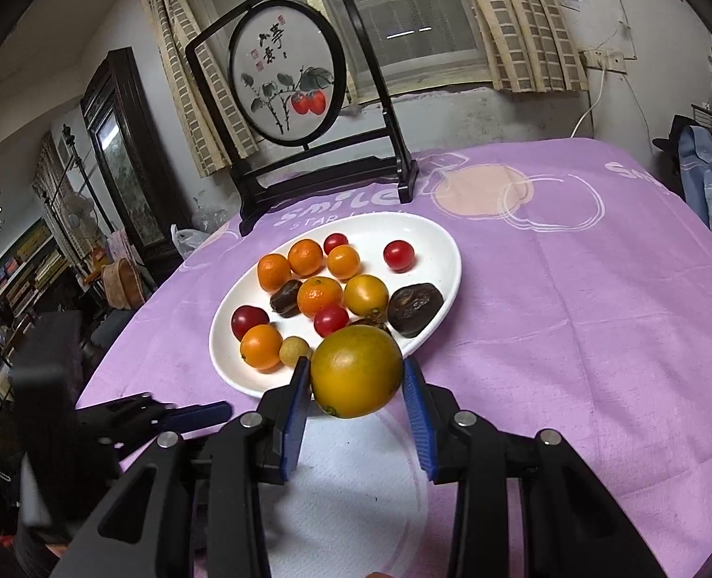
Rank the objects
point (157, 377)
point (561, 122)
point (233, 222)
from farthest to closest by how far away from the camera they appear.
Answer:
1. point (561, 122)
2. point (233, 222)
3. point (157, 377)

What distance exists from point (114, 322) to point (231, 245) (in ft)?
5.544

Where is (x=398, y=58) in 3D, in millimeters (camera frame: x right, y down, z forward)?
(152, -851, 823)

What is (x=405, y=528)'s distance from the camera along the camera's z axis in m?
0.120

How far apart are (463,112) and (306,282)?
0.964 metres

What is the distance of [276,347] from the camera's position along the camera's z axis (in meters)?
0.228

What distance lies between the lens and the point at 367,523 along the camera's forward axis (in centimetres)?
12.8

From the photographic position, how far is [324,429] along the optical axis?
18.9cm

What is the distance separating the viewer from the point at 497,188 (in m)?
0.358

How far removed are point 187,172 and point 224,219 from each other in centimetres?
37.7

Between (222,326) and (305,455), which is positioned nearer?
(305,455)

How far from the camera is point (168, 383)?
277mm

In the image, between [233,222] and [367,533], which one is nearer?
[367,533]

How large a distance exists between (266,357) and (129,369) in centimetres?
28.4

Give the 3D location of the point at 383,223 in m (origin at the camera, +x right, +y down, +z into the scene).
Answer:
(0.033, -0.077, 0.338)

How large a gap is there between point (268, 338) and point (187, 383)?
13.5cm

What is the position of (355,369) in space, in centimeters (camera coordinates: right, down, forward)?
(0.0, 3.0, 10.6)

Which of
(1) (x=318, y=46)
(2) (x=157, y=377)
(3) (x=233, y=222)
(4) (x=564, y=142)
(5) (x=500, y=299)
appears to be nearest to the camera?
(5) (x=500, y=299)

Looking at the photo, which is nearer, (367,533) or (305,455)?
(367,533)

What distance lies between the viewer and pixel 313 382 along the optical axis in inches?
4.46

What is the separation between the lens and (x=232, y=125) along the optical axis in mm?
1015

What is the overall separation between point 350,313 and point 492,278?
0.135m

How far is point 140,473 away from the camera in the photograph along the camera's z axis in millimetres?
49
